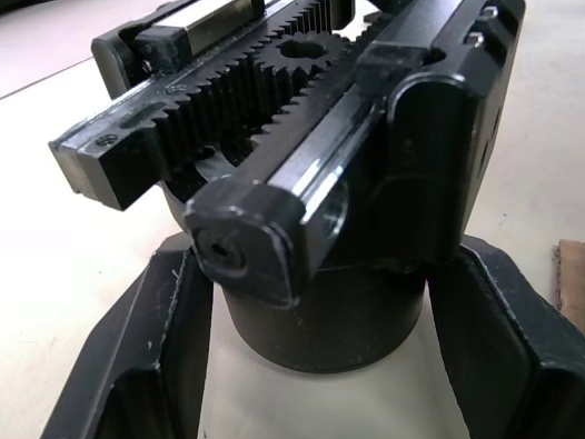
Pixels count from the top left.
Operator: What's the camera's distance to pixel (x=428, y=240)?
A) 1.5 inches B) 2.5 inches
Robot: B
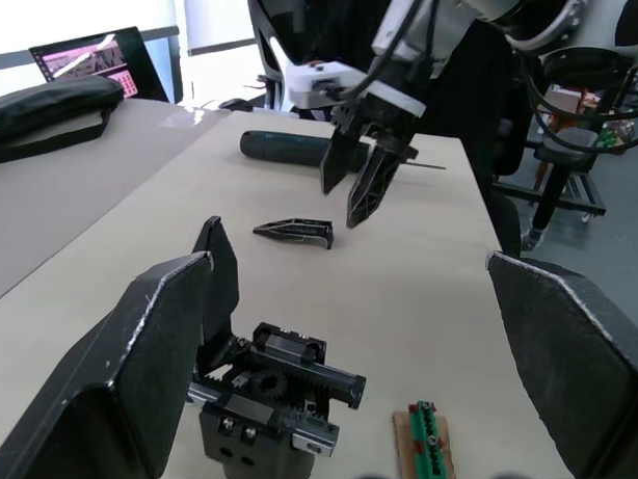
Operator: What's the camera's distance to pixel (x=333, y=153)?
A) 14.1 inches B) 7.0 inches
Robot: A
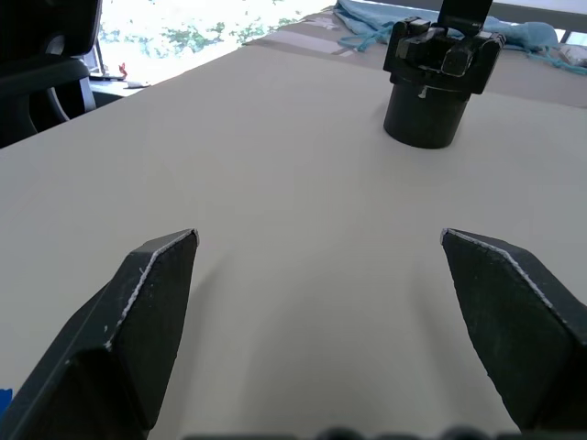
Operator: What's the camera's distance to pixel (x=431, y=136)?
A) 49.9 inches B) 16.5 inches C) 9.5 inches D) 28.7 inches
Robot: C
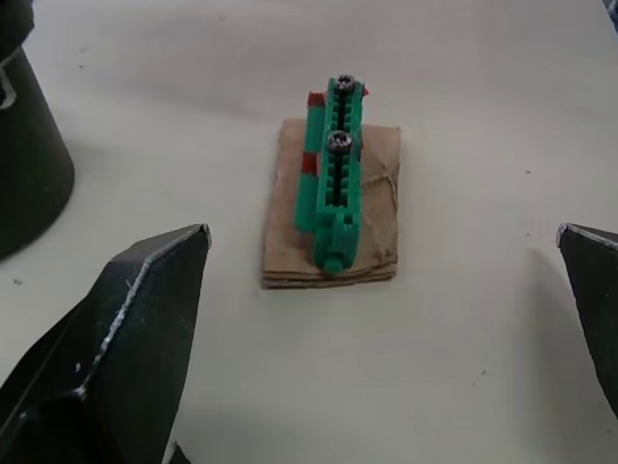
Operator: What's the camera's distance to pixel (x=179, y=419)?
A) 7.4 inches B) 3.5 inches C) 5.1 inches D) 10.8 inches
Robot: B
